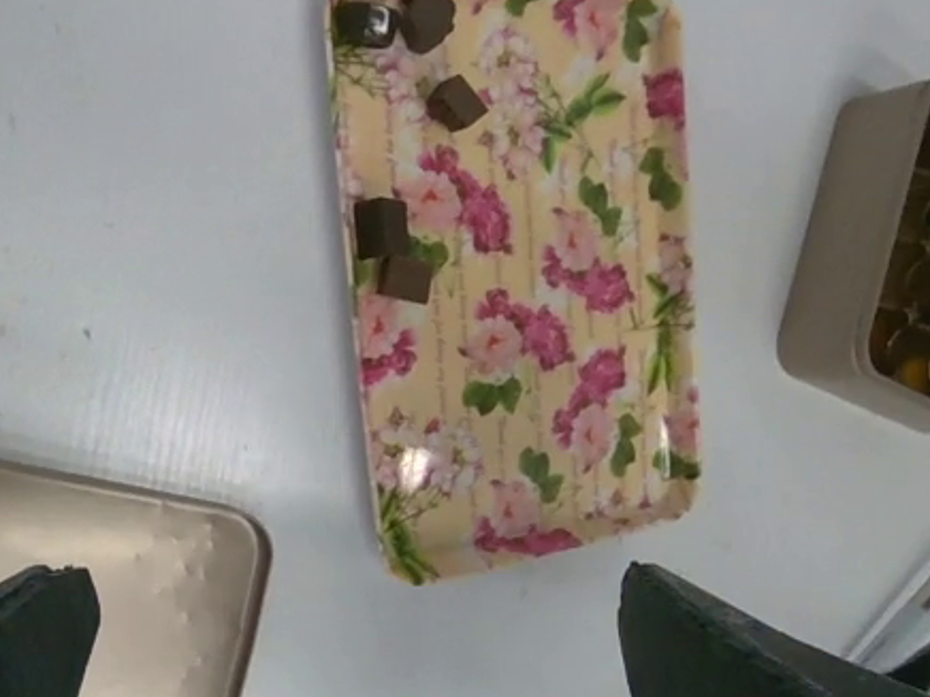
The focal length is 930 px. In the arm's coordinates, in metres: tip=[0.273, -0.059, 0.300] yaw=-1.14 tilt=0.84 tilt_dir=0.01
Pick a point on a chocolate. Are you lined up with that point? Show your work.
Chocolate: at (457, 101)
Spot straight below the gripper: (91, 424)
Gap right in the picture ≈ 0.173 m
Gap up in the picture ≈ 0.151 m
Picture right, in the arm's axes = (cos(yaw), sin(yaw)) = (cos(-1.14), sin(-1.14)) = (0.418, -0.909)
Picture up, in the arm's axes = (-sin(yaw), cos(yaw)) = (0.909, 0.418)
Move = gap right × picture right + gap up × picture up = 0.173 × (0.418, -0.909) + 0.151 × (0.909, 0.418) = (0.210, -0.094) m
New position = tip + move = (0.273, -0.059) + (0.210, -0.094) = (0.483, -0.153) m
Length of the move = √(0.210² + (-0.094)²) = 0.230 m
Lined up (within 0.02 m)? 0.230 ≥ 0.02, so no
